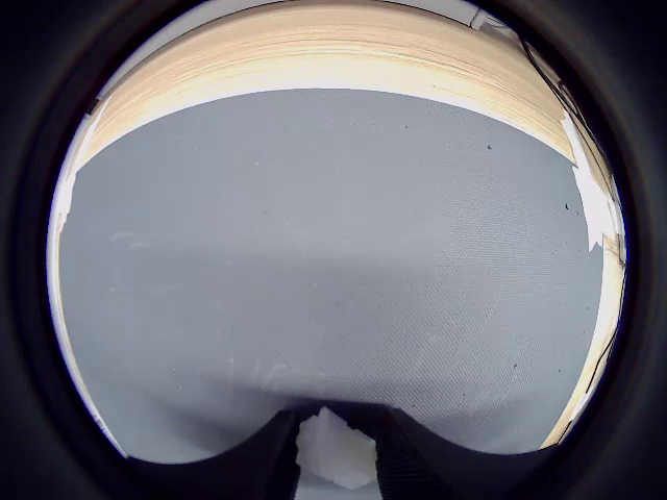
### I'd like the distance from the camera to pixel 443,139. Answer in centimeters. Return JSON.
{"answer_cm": 7.9}

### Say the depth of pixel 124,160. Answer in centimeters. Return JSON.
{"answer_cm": 8.3}

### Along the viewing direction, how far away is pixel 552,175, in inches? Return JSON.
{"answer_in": 3.1}

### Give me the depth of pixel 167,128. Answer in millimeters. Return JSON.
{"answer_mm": 83}

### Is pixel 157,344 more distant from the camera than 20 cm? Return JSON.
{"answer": false}

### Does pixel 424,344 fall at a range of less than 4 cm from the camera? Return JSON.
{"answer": false}

